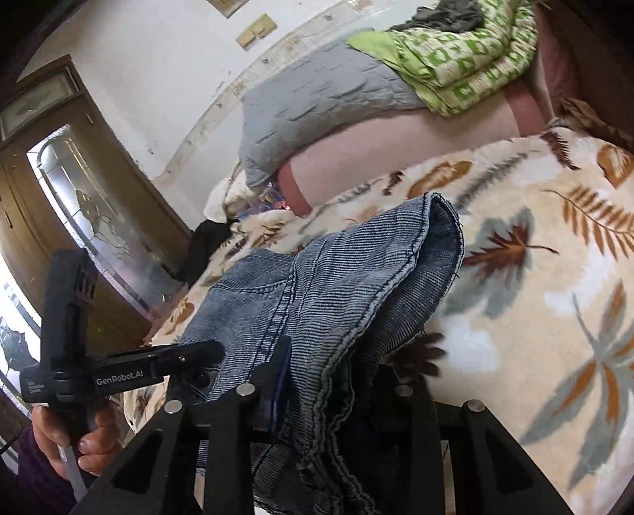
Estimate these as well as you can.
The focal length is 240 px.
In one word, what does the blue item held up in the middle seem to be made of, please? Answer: Denim
Has the jeans seen at column 337, row 285 got more than 2in of space between it and the camera? (yes/no) Answer: Yes.
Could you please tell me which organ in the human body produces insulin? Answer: The pancreas
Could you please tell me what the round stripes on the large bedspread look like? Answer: It has leaves, not round stripes.
Which of these two is further from the camera: the spot at pixel column 356, row 134, the spot at pixel column 153, row 386? Answer: The spot at pixel column 356, row 134.
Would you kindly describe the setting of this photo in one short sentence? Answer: It appears to be a bedroom, with a bed near a white wall and a wooden door.
Distance, the jeans seen at column 337, row 285 to the spot at pixel column 131, row 375? Answer: 5.1in.
Could you estimate how far the spot at pixel column 365, row 219 is from the camera? Answer: 17.8in.
